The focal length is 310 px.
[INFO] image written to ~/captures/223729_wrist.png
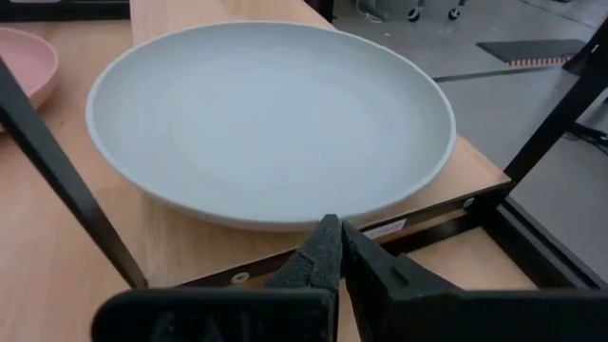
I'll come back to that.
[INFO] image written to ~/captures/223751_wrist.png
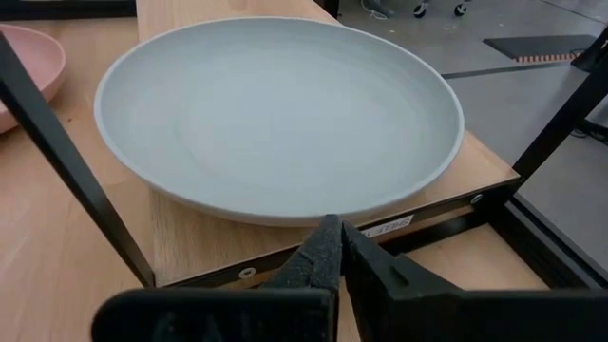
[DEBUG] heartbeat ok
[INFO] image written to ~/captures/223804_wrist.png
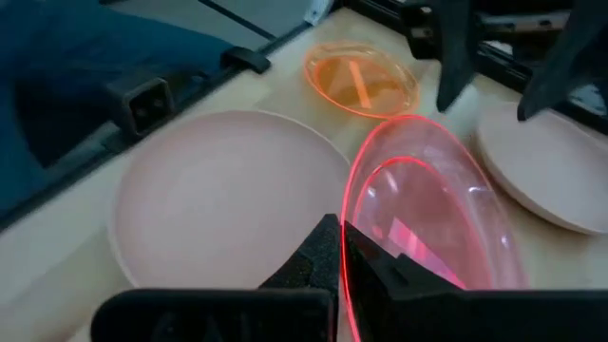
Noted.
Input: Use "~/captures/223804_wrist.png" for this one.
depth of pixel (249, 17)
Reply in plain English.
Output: 208.1 centimetres.
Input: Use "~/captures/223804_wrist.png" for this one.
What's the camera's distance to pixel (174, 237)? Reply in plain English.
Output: Around 22.8 centimetres.
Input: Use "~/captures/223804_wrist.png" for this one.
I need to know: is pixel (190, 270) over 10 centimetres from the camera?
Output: Yep
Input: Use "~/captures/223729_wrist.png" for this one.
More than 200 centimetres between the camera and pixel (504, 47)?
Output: Yep
